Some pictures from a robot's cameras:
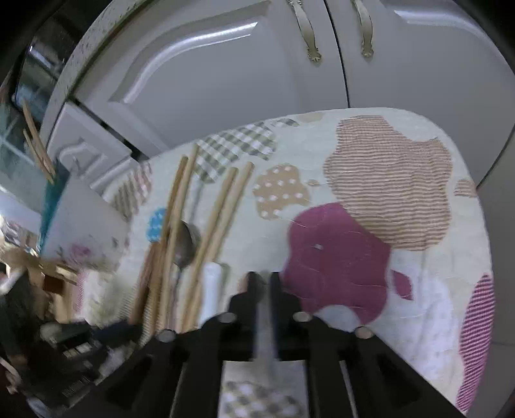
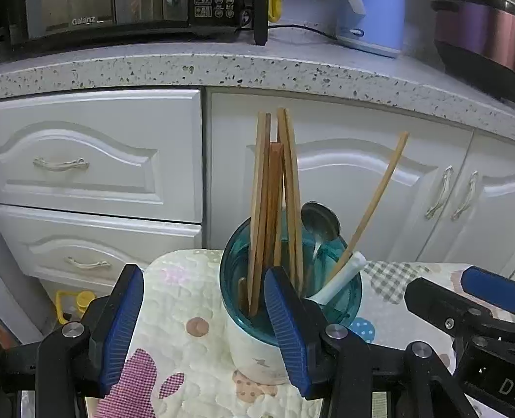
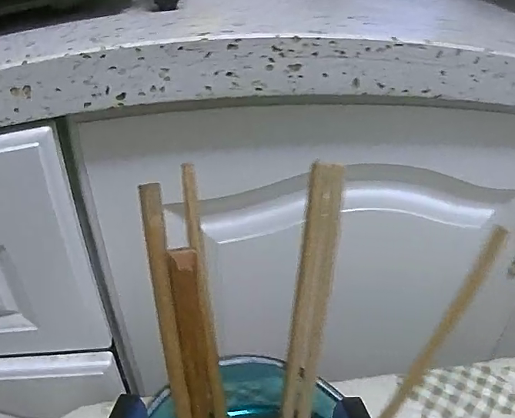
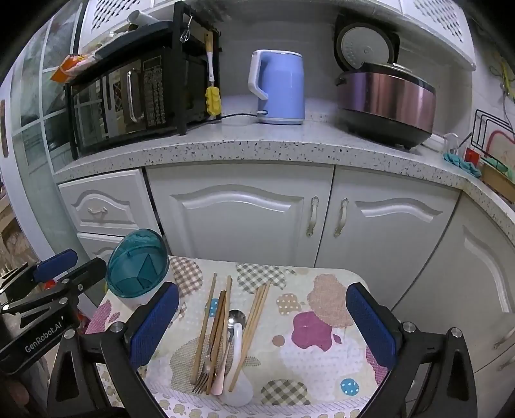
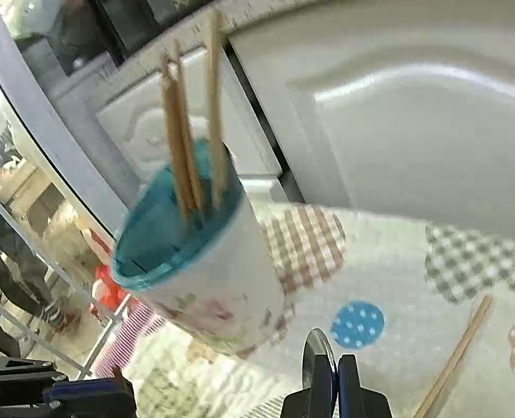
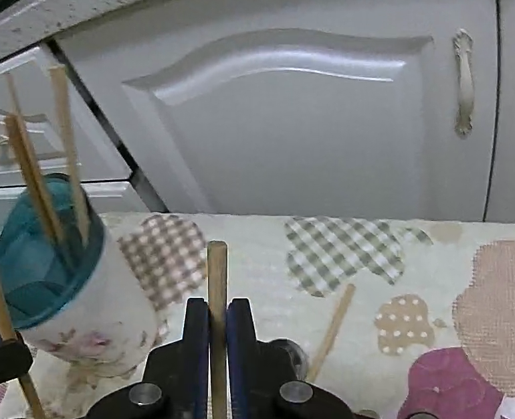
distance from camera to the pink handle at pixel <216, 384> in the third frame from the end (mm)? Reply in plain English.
The depth of the pink handle at pixel <216, 384> in the third frame from the end is 223 millimeters.
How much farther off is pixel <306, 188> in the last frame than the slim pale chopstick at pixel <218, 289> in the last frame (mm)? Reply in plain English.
The depth offset of pixel <306, 188> in the last frame relative to the slim pale chopstick at pixel <218, 289> in the last frame is 371 millimeters.
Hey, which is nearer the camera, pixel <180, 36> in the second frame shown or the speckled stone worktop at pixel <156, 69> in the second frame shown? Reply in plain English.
Of pixel <180, 36> in the second frame shown and the speckled stone worktop at pixel <156, 69> in the second frame shown, the lower depth value goes to the speckled stone worktop at pixel <156, 69> in the second frame shown.
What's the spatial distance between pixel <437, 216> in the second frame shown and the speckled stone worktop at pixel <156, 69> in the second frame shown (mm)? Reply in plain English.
The distance from pixel <437, 216> in the second frame shown to the speckled stone worktop at pixel <156, 69> in the second frame shown is 534 millimeters.
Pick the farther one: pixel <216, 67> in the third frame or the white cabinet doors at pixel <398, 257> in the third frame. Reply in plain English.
Between pixel <216, 67> in the third frame and the white cabinet doors at pixel <398, 257> in the third frame, the object deeper in the scene is the white cabinet doors at pixel <398, 257> in the third frame.
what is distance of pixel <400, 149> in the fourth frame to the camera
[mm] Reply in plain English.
The range from the camera to pixel <400, 149> in the fourth frame is 392 millimeters.
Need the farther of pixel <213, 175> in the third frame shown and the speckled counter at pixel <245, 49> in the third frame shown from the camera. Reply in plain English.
Of the pair pixel <213, 175> in the third frame shown and the speckled counter at pixel <245, 49> in the third frame shown, the one farther out is pixel <213, 175> in the third frame shown.
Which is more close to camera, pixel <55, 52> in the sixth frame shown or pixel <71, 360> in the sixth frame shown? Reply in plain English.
The nearer to the camera, of pixel <55, 52> in the sixth frame shown and pixel <71, 360> in the sixth frame shown, is pixel <71, 360> in the sixth frame shown.
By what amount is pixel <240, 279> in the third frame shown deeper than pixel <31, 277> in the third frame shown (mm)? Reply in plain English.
With pixel <31, 277> in the third frame shown set to zero depth, pixel <240, 279> in the third frame shown sits at 62 millimeters.
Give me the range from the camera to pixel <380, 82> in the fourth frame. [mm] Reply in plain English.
Pixel <380, 82> in the fourth frame has a depth from the camera of 312 millimeters.
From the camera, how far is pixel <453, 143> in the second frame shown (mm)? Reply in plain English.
The estimated depth of pixel <453, 143> in the second frame shown from the camera is 414 millimeters.
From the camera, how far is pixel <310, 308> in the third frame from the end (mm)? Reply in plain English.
Pixel <310, 308> in the third frame from the end is at a depth of 346 millimeters.
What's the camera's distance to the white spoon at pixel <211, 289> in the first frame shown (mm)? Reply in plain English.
The estimated depth of the white spoon at pixel <211, 289> in the first frame shown from the camera is 134 millimeters.
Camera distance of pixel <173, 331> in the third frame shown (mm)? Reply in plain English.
Seen from the camera, pixel <173, 331> in the third frame shown lies at a depth of 188 millimeters.
